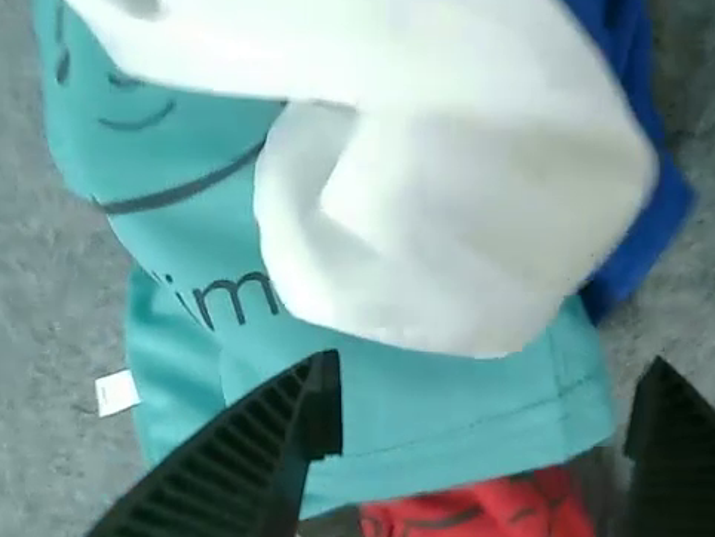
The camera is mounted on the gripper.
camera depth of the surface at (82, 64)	18.6cm
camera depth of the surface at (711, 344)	23.2cm
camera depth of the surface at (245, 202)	17.2cm
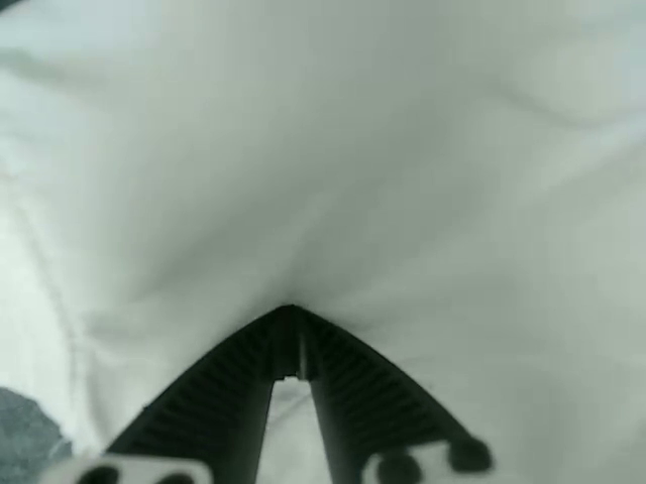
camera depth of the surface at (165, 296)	14.0cm
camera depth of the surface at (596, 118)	11.2cm
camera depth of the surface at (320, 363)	12.4cm
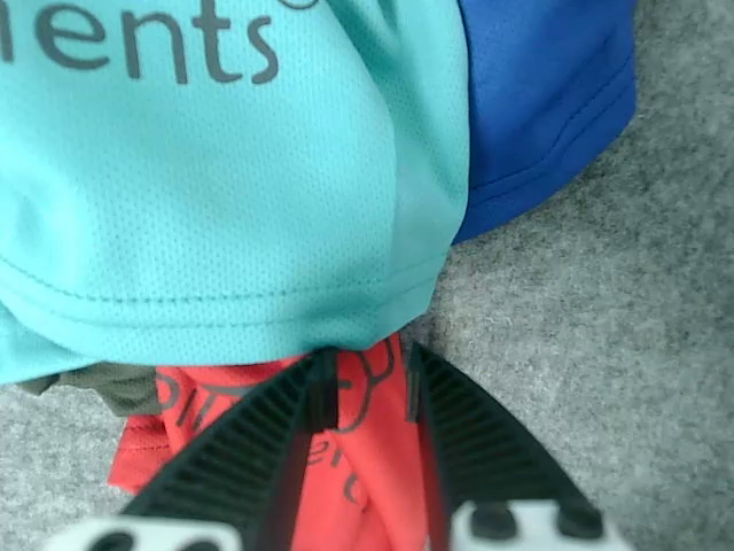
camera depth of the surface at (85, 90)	9.2cm
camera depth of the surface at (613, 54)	14.7cm
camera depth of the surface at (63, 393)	21.0cm
